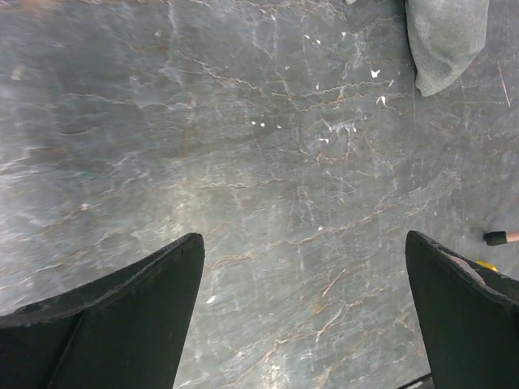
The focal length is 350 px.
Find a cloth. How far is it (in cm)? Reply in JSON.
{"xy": [446, 22], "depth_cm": 26.4}
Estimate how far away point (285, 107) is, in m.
0.257
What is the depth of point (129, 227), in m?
0.211
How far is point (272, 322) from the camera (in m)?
0.292
